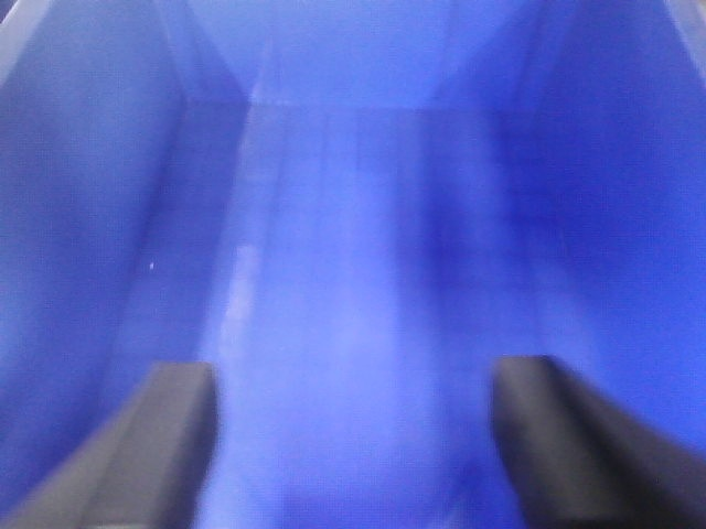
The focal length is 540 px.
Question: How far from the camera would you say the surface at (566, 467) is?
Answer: 3 in.

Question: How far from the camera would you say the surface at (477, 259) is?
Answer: 16 in.

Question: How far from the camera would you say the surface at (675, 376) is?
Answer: 11 in.

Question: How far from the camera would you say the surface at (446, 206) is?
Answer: 17 in.

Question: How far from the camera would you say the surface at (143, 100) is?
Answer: 16 in.

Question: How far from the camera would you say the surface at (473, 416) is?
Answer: 13 in.

